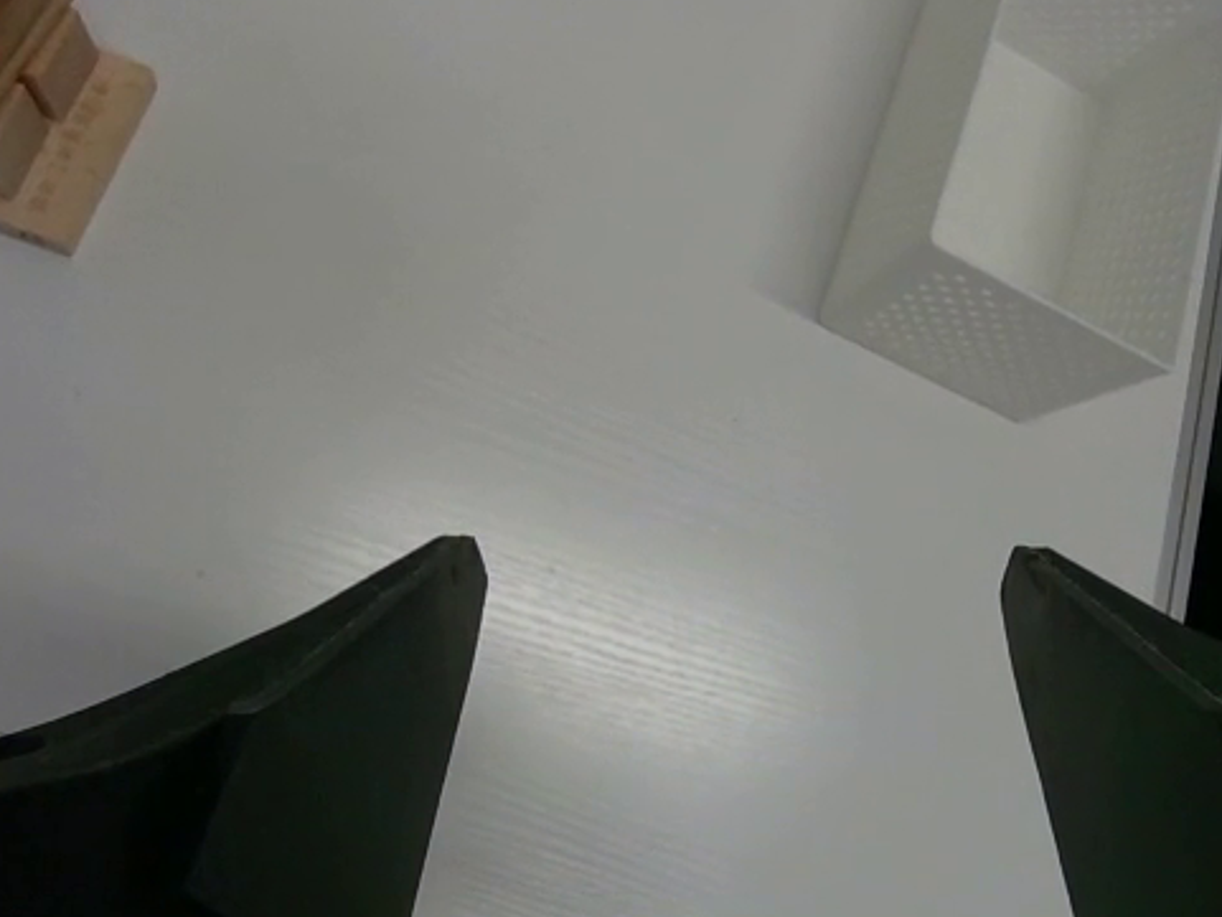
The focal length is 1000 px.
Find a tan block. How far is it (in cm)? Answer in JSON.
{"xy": [49, 214], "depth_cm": 34.3}
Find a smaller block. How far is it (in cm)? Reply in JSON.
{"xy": [59, 69], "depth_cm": 33.5}
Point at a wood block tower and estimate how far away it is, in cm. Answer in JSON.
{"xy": [31, 113], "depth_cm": 33.2}
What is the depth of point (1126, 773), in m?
0.099
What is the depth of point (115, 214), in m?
0.363
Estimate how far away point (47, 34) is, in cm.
32.1
